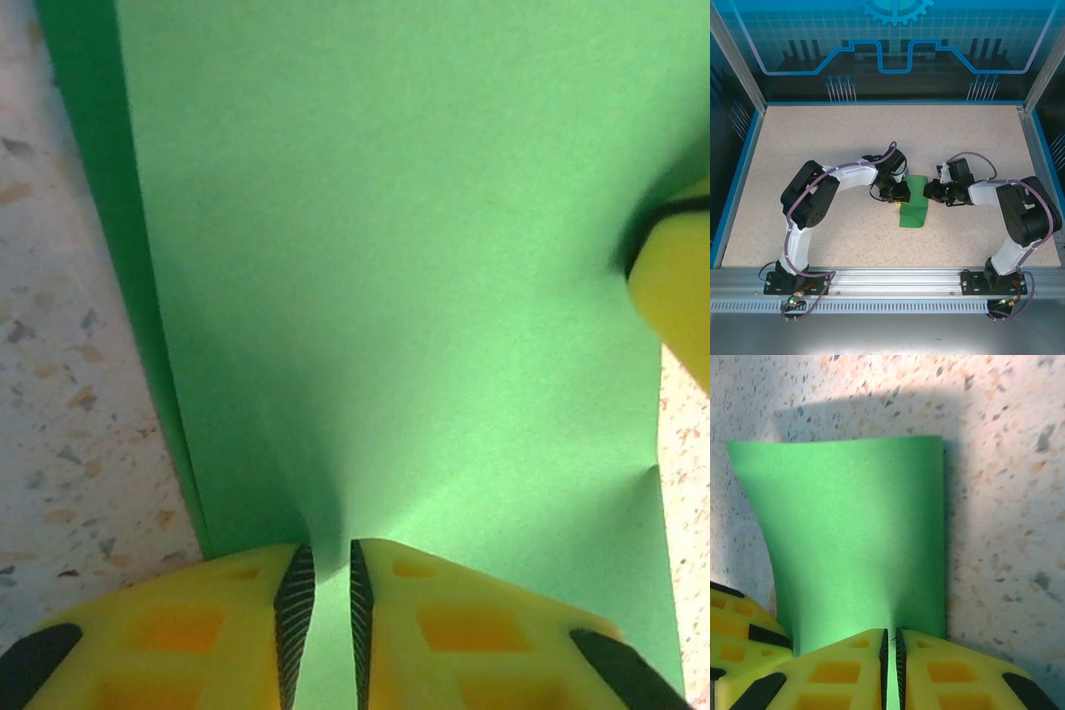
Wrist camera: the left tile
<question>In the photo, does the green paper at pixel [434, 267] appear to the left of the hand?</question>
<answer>No.</answer>
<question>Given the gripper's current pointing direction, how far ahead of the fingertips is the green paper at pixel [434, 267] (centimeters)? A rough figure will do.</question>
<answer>1 centimeter.</answer>
